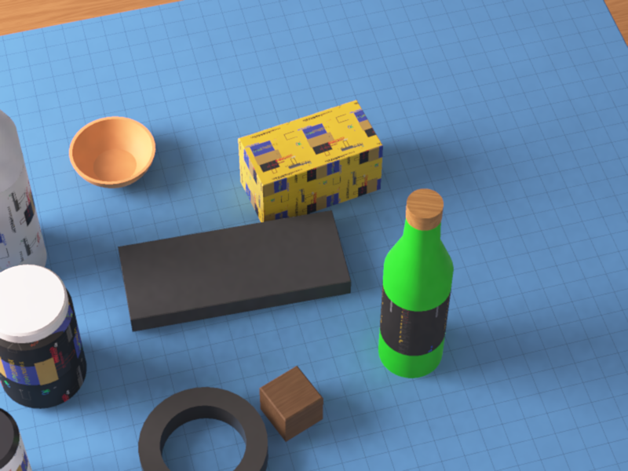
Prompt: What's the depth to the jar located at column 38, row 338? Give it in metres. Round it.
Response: 1.3 metres

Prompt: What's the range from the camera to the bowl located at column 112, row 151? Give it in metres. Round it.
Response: 1.6 metres

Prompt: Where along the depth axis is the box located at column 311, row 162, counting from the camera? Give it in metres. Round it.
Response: 1.5 metres

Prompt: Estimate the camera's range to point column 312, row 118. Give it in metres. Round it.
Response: 1.5 metres

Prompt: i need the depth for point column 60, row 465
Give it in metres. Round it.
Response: 1.4 metres

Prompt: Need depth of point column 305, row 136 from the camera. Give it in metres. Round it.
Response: 1.5 metres

